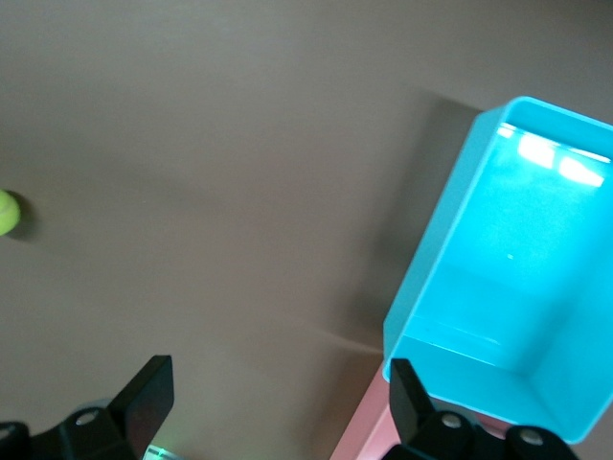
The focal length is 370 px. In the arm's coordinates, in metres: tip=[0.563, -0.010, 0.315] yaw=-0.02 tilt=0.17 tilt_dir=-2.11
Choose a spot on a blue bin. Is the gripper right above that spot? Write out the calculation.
Blue bin: at (501, 315)
Going straight down, the gripper lands at: (318, 214)
Gap right in the picture ≈ 0.242 m
Gap up in the picture ≈ -0.138 m
Picture right, in the arm's axes = (cos(yaw), sin(yaw)) = (cos(-0.02), sin(-0.02)) = (1.000, -0.020)
Picture up, in the arm's axes = (-sin(yaw), cos(yaw)) = (0.020, 1.000)
Move = gap right × picture right + gap up × picture up = 0.242 × (1.000, -0.020) + (-0.138) × (0.020, 1.000) = (0.239, -0.143) m
Target = tip + move = (0.563, -0.010) + (0.239, -0.143) = (0.802, -0.153) m
Distance to move = √(0.239² + (-0.143)²) = 0.279 m
Lined up (within 0.02 m)? 0.279 ≥ 0.02, so no
